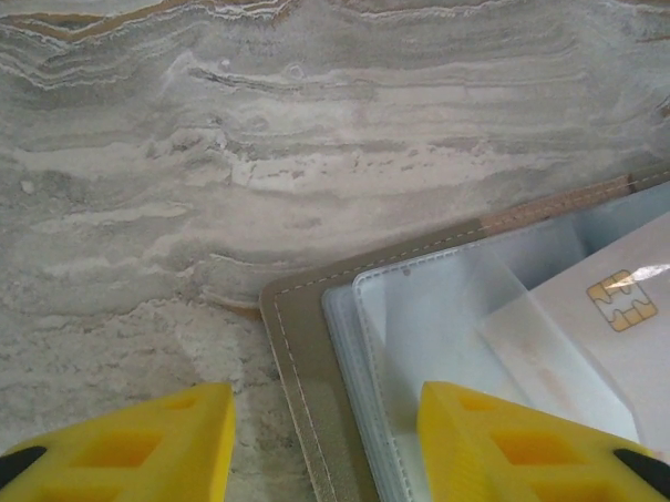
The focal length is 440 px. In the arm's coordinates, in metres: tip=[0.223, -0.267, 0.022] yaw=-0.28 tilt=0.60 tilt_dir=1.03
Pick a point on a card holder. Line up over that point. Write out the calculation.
Card holder: pixel (408, 326)
Spot straight below the gripper: (320, 398)
Gap right in the picture ~ 0.020 m
Gap up in the picture ~ 0.016 m
Picture right, in the arm's axes = (cos(yaw), sin(yaw)) = (cos(-0.28), sin(-0.28)) = (0.961, -0.276)
Picture up, in the arm's axes = (-sin(yaw), cos(yaw)) = (0.276, 0.961)
Move = gap right * picture right + gap up * picture up = 0.020 * (0.961, -0.276) + 0.016 * (0.276, 0.961) = (0.024, 0.010) m
Target = tip + move = (0.223, -0.267) + (0.024, 0.010) = (0.247, -0.257) m
Length of the move = sqrt(0.024**2 + 0.010**2) = 0.026 m
Already lined up (within 0.02 m)? 0.026 >= 0.02, so no
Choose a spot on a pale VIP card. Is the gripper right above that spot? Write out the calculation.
Pale VIP card: pixel (609, 303)
Spot straight below the gripper: (320, 398)
Gap right in the picture ~ 0.069 m
Gap up in the picture ~ 0.022 m
Picture right, in the arm's axes = (cos(yaw), sin(yaw)) = (cos(-0.28), sin(-0.28)) = (0.961, -0.276)
Picture up, in the arm's axes = (-sin(yaw), cos(yaw)) = (0.276, 0.961)
Move = gap right * picture right + gap up * picture up = 0.069 * (0.961, -0.276) + 0.022 * (0.276, 0.961) = (0.072, 0.002) m
Target = tip + move = (0.223, -0.267) + (0.072, 0.002) = (0.295, -0.265) m
Length of the move = sqrt(0.072**2 + 0.002**2) = 0.072 m
Lined up (within 0.02 m)? 0.072 >= 0.02, so no
